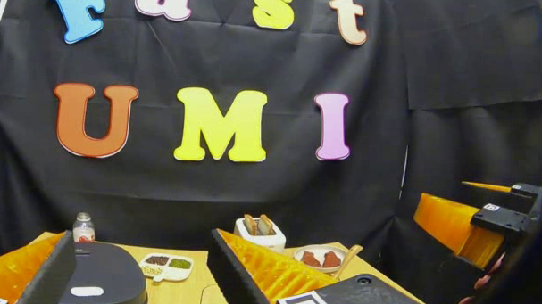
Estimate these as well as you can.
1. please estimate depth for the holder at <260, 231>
Maybe 771 mm.
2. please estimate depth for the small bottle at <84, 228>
Maybe 607 mm.
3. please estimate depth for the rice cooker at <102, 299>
Maybe 301 mm.
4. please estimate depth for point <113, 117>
Maybe 870 mm.
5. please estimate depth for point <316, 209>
Maybe 1091 mm.
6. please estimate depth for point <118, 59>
Maybe 861 mm.
